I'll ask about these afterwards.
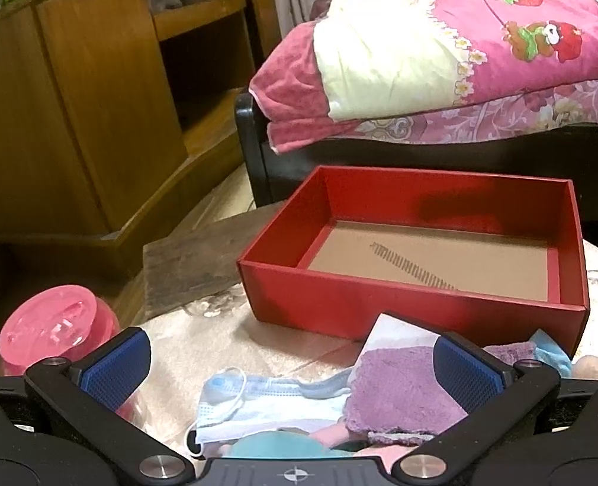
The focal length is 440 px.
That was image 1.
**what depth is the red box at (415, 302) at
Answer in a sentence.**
Looking through the camera, the red box at (415, 302) is about 31.3 centimetres away.

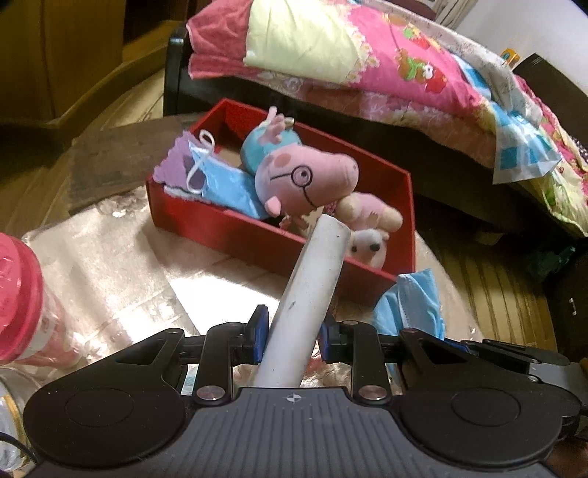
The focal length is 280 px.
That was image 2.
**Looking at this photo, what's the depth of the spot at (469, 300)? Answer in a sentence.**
In this image, the depth of the spot at (469, 300) is roughly 76.1 centimetres.

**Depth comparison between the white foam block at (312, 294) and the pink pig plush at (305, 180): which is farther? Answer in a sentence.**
Measured from the camera, the farther of the white foam block at (312, 294) and the pink pig plush at (305, 180) is the pink pig plush.

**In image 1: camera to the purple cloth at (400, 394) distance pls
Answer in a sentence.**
The purple cloth at (400, 394) lies at roughly 24.6 centimetres from the camera.

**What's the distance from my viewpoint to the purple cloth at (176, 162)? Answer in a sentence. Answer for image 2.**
Relative to the camera, the purple cloth at (176, 162) sits at a depth of 23.2 centimetres.

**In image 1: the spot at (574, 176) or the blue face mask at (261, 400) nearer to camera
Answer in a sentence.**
Between the blue face mask at (261, 400) and the spot at (574, 176), the nearer to the camera turns out to be the blue face mask at (261, 400).

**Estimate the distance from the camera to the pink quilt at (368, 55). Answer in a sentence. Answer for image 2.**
Judging by eye, the pink quilt at (368, 55) is 34.1 centimetres from the camera.

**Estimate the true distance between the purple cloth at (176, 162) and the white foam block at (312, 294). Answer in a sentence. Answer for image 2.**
The direct distance between the purple cloth at (176, 162) and the white foam block at (312, 294) works out to 19.4 centimetres.

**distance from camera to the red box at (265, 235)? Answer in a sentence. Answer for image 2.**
The image puts the red box at (265, 235) at a depth of 24.5 centimetres.

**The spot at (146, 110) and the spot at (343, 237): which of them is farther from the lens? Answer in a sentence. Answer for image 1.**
From the camera's viewpoint, the farther of the spot at (146, 110) and the spot at (343, 237) is the spot at (146, 110).

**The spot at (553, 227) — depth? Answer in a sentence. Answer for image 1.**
The spot at (553, 227) lies at roughly 40.5 centimetres from the camera.

